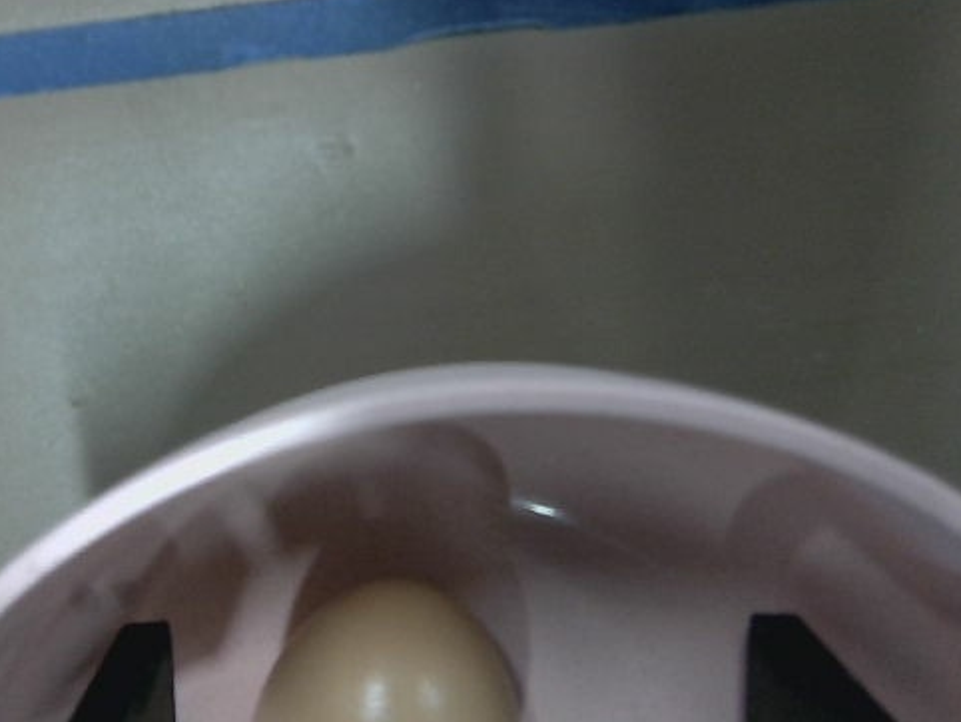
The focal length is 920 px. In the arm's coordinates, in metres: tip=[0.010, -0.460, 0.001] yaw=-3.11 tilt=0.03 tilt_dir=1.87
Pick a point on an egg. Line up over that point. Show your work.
Egg: at (387, 687)
Spot straight below the gripper: (452, 644)
Gap right in the picture ≈ -0.012 m
Gap up in the picture ≈ 0.008 m, ignoring height (the point only appears below the landing spot because of the viewpoint)
Picture right, in the arm's axes = (cos(yaw), sin(yaw)) = (cos(-3.11), sin(-3.11)) = (-1.000, -0.032)
Picture up, in the arm's axes = (-sin(yaw), cos(yaw)) = (0.032, -1.000)
Move = gap right × picture right + gap up × picture up = -0.012 × (-1.000, -0.032) + 0.008 × (0.032, -1.000) = (0.012, -0.008) m
New position = tip + move = (0.010, -0.460) + (0.012, -0.008) = (0.022, -0.468) m
Length of the move = √(0.012² + (-0.008)²) = 0.014 m
Lined up before the move (within 0.02 m)? 0.014 < 0.02, so yes
